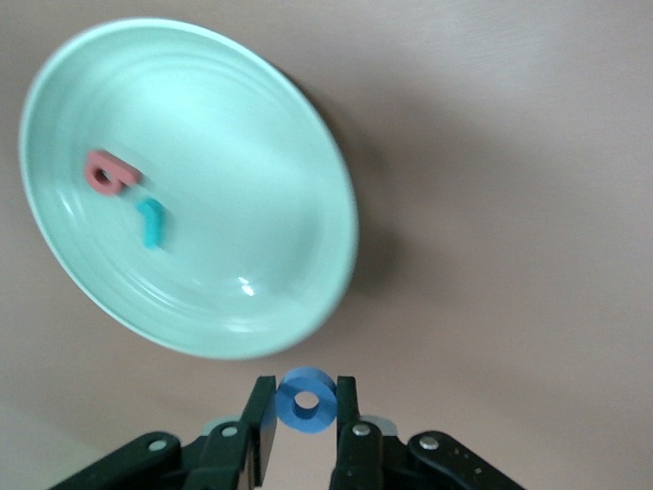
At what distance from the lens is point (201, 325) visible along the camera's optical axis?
0.891 ft

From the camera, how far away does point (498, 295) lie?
0.24 meters

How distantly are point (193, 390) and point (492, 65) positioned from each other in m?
0.31

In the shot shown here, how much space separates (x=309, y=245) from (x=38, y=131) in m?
0.17

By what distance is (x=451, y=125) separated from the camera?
0.20 metres

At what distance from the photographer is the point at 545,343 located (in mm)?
245

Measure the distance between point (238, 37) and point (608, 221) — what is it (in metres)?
0.22

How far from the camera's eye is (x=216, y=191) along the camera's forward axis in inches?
9.36

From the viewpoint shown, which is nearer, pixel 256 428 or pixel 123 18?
pixel 256 428

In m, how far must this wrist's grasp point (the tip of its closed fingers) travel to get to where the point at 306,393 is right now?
0.03

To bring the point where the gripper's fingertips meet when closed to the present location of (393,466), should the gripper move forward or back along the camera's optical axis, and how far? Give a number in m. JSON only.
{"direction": "back", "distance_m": 0.057}

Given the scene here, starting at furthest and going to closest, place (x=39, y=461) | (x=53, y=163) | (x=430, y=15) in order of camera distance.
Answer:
1. (x=39, y=461)
2. (x=53, y=163)
3. (x=430, y=15)

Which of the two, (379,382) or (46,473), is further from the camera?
(46,473)

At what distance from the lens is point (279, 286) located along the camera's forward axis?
25.5cm

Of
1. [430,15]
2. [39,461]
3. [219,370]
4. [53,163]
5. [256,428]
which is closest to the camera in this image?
[256,428]

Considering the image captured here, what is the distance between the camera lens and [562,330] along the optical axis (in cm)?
23.9

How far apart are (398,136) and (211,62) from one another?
0.10 metres

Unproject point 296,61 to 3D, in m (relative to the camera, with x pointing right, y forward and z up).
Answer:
(-0.017, 0.202, 0.096)

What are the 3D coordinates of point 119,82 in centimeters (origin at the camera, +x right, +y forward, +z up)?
(-11.5, 21.4, 9.1)

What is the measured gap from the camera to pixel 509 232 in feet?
0.72

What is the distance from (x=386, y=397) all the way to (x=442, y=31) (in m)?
0.23

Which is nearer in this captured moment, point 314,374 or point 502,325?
point 314,374

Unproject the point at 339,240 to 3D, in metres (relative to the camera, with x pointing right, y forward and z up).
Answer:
(0.005, 0.221, 0.005)

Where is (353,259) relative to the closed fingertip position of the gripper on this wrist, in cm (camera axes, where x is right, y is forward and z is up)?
(2.5, 8.0, 5.6)

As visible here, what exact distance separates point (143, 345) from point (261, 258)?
140mm

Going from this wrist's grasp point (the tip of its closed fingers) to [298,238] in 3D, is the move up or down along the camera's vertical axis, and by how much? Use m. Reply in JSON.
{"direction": "up", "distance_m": 0.069}

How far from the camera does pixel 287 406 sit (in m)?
0.15
